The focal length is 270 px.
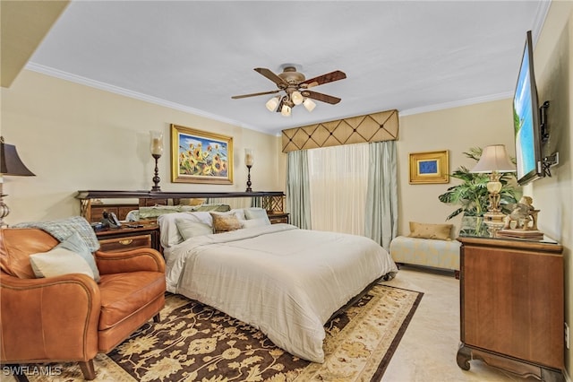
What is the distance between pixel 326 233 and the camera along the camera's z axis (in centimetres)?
351

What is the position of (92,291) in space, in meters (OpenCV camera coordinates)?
(-1.20, 0.62, 1.65)

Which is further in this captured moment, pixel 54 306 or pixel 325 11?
pixel 325 11

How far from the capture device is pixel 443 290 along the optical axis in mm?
3186

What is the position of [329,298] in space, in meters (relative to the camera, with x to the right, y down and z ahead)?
(0.35, 0.88, 2.19)

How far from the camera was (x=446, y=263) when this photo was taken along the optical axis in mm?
3676

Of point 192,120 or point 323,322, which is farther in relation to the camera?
point 192,120

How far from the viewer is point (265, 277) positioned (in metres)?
2.13

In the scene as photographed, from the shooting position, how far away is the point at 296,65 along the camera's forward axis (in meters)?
2.79

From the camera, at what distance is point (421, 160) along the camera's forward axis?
14.2ft

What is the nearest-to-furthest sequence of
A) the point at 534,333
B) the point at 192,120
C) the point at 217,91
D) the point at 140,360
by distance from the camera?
the point at 534,333 < the point at 140,360 < the point at 217,91 < the point at 192,120

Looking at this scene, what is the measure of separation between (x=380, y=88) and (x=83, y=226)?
143 inches

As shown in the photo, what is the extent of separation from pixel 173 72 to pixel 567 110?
3.34m

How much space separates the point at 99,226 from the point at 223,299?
5.40 feet

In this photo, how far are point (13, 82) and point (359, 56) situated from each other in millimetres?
3443

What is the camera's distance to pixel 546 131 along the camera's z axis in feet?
6.02

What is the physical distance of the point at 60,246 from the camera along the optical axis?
201 cm

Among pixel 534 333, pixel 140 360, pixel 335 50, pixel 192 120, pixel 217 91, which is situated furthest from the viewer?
pixel 192 120

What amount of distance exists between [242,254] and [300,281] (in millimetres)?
691

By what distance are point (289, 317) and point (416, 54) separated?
269 centimetres

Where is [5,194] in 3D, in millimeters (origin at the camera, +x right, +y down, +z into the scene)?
(-2725, 30, 2592)

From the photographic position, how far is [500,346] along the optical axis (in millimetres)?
1652

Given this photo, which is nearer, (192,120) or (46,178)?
(46,178)
